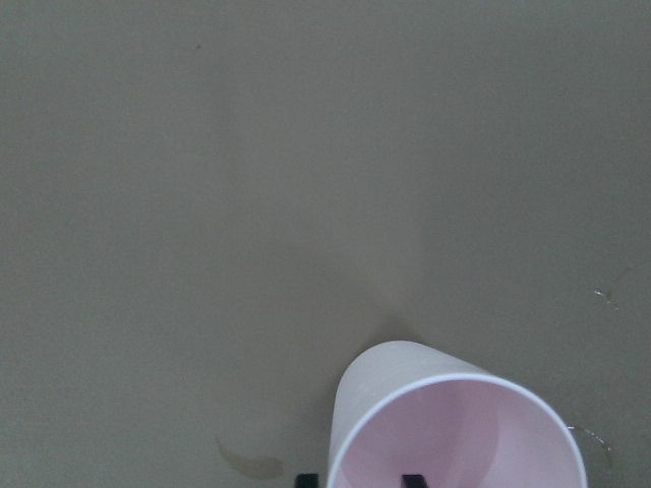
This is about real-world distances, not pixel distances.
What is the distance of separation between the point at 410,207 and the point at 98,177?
0.444ft

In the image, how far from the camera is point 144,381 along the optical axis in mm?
209

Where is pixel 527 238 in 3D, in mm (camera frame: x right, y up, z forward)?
(92, 4, 215)

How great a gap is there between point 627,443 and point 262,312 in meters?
0.186

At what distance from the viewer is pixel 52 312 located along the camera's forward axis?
20.4 centimetres

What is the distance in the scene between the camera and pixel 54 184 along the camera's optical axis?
200mm

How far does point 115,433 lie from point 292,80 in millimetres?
174

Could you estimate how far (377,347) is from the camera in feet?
0.692

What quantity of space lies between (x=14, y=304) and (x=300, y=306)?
12.3cm

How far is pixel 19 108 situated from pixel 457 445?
23.9cm

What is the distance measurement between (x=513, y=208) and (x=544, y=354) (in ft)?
0.229

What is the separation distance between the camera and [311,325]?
21.2 cm

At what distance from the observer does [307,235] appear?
209 mm

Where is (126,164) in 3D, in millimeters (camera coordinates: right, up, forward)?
(-85, 35, 201)

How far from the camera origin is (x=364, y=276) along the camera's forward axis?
0.212 meters

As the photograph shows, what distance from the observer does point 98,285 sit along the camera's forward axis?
0.671ft

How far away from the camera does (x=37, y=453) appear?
8.20 inches

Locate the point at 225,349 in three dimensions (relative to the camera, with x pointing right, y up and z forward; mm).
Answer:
(-45, -46, 210)
